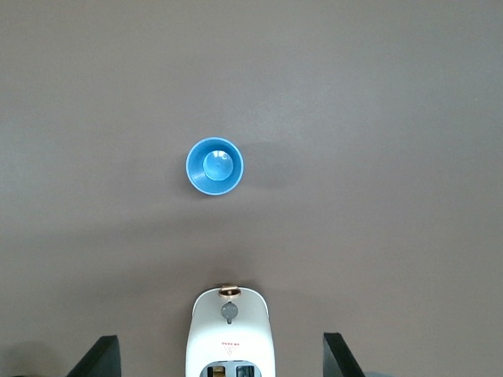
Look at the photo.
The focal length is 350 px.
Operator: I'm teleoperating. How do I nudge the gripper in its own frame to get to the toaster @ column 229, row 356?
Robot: left: 0.008 m; down: 0.173 m; forward: 0.296 m
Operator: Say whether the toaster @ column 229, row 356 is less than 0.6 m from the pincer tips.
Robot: yes
